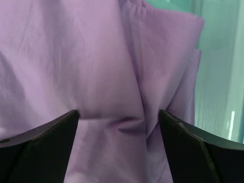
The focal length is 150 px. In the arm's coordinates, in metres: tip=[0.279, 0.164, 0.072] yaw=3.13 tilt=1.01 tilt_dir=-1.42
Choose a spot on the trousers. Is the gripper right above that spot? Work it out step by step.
Trousers: pixel (118, 123)
Going straight down, the gripper lands at: (118, 113)
Gap right in the image: about 0.000 m
Gap up in the image: about -0.010 m
Image right, in the arm's axes = (cos(yaw), sin(yaw)) = (cos(3.13), sin(3.13)) = (-1.000, 0.012)
Image up, in the arm's axes = (-sin(yaw), cos(yaw)) = (-0.012, -1.000)
Move = gap right * image right + gap up * image up = 0.000 * (-1.000, 0.012) + (-0.010) * (-0.012, -1.000) = (0.000, 0.010) m
Target = tip + move = (0.279, 0.164) + (0.000, 0.010) = (0.279, 0.174) m
Length of the move = sqrt(0.000^2 + 0.010^2) = 0.010 m
Lined up (within 0.02 m)? 0.010 < 0.02, so yes
